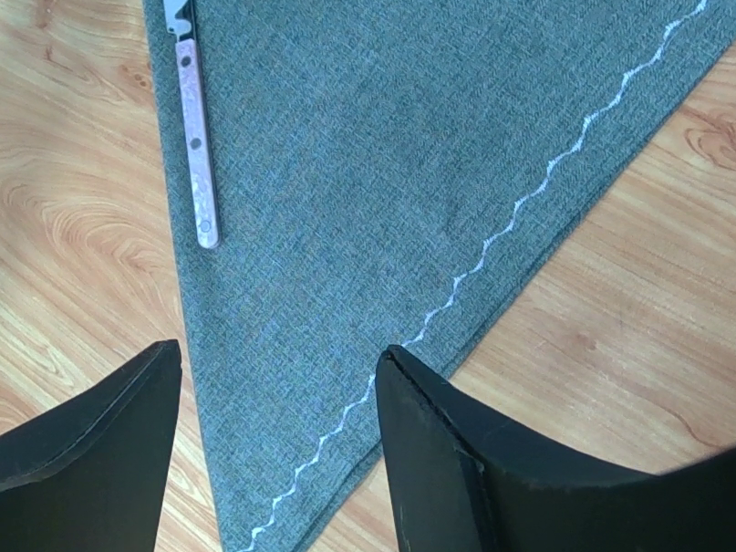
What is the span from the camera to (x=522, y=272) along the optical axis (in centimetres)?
28.6

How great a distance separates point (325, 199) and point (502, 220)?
0.088 metres

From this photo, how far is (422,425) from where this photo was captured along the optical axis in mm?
101

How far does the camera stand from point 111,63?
1.107ft

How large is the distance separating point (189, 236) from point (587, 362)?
0.700ft

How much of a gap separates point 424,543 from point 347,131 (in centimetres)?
23.7

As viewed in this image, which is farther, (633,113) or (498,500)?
(633,113)

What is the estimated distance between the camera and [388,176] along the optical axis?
300 millimetres

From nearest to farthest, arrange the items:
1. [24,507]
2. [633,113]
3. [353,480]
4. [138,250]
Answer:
[24,507]
[633,113]
[353,480]
[138,250]

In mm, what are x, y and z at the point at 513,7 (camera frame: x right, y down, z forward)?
(65, -123, 285)

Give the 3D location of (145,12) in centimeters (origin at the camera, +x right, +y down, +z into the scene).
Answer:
(-13.0, -15.5, 33.0)

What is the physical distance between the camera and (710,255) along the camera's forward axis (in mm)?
273

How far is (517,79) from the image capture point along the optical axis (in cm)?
28.7

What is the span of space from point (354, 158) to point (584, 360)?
0.477ft

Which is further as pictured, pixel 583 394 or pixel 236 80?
pixel 236 80

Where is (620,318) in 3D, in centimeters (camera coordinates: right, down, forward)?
(11.1, 1.9, 28.1)

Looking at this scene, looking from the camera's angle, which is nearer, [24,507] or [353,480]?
[24,507]

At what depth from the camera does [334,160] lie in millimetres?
307

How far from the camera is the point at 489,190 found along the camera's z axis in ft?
0.946

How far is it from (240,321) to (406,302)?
0.092 meters

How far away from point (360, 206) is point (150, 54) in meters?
0.157

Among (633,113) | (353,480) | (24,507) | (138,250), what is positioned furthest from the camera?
(138,250)

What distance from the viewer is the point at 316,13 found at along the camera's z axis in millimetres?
307
